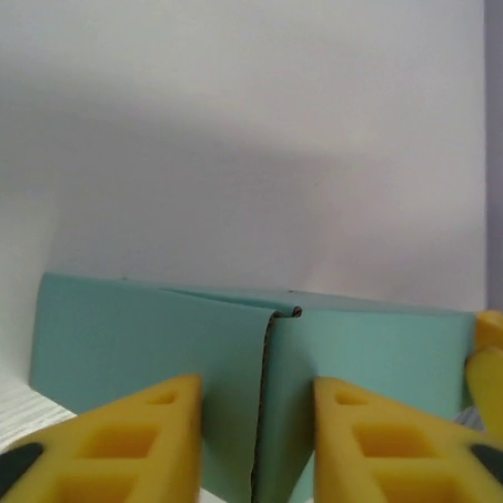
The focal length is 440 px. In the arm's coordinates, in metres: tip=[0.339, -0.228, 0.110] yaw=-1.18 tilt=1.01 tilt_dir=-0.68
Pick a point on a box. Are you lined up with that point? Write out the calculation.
Box: at (124, 336)
Spot straight below the gripper: (91, 346)
Gap right in the image ≈ -0.005 m (as if seen from straight overhead; perspective puts the point's pixel right of the landing spot)
Gap up in the image ≈ 0.008 m
Image right, in the arm's axes = (cos(yaw), sin(yaw)) = (cos(-1.18), sin(-1.18)) = (0.381, -0.925)
Image up, in the arm's axes = (-sin(yaw), cos(yaw)) = (0.925, 0.381)
Move = gap right · image right + gap up · image up = -0.005 · (0.381, -0.925) + 0.008 · (0.925, 0.381) = (0.005, 0.008) m
New position = tip + move = (0.339, -0.228) + (0.005, 0.008) = (0.344, -0.220) m
Length of the move = √(0.005² + 0.008²) = 0.009 m
Lined up (within 0.02 m)? 0.009 < 0.02, so yes
